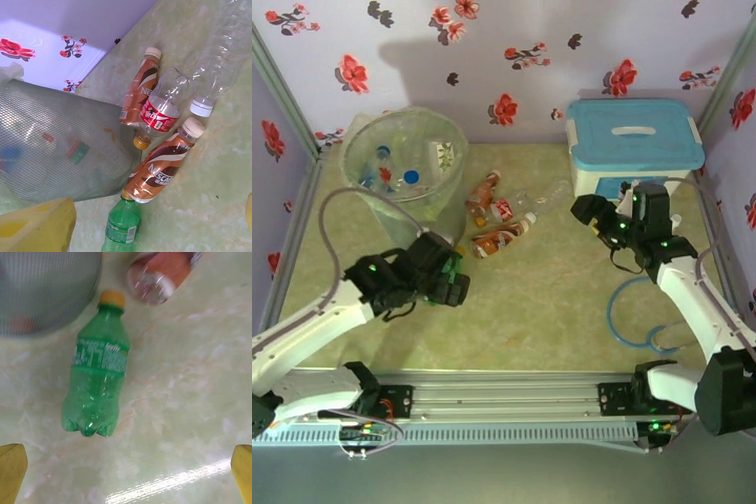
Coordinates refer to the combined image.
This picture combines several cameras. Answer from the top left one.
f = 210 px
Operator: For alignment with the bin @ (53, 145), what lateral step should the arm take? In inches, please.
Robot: 6.6 in left
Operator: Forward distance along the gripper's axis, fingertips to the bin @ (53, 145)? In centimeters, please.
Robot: 22.1 cm
